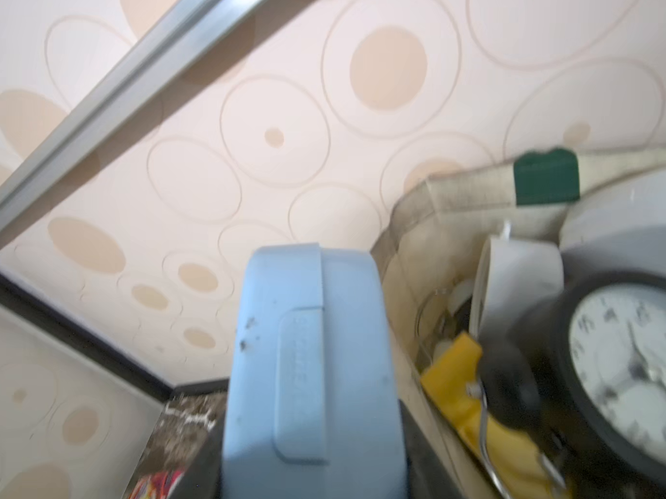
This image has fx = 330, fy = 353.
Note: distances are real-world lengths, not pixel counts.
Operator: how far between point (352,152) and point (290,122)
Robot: Looks like 6.1 centimeters.
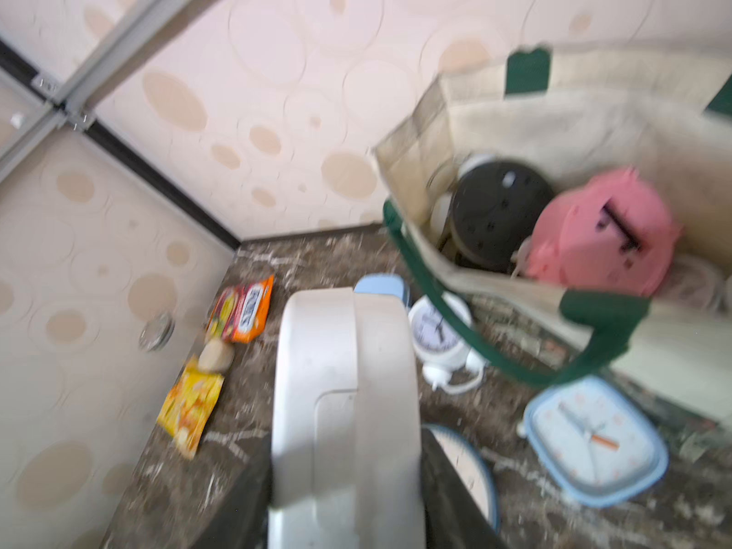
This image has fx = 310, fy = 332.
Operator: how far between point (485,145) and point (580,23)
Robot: Looks like 12.7 centimeters.
